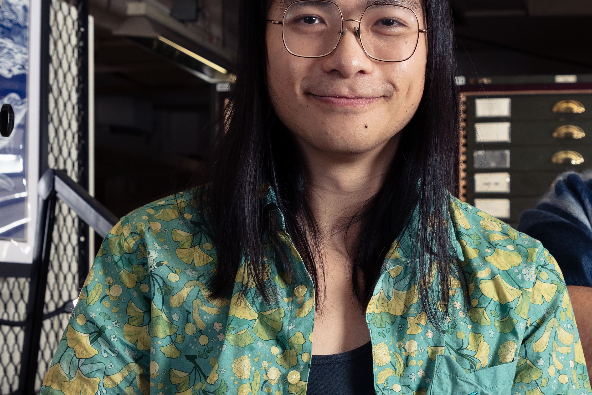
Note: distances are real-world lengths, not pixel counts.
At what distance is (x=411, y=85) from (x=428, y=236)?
0.54 feet

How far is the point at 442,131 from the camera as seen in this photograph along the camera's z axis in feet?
3.83

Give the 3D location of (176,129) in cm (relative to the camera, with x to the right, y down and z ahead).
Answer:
(-100, -57, 893)

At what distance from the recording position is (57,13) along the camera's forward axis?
2879 millimetres

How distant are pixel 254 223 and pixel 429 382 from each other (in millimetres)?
256

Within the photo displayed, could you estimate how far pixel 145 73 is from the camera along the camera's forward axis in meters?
7.98

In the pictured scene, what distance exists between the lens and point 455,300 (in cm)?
110

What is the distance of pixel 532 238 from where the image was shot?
1.24 meters

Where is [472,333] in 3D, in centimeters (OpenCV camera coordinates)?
(19, 14, 107)

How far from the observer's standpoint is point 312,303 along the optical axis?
108cm

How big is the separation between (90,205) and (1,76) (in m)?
0.58

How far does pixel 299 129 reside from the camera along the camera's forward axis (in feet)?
3.63

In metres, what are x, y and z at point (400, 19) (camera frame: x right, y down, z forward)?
(0.11, -0.19, 1.10)

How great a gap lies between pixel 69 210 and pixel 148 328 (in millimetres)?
1893

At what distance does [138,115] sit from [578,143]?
529 centimetres

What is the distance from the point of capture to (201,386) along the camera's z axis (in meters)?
1.04

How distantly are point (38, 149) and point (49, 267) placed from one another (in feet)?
0.96

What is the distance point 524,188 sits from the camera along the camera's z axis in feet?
13.6
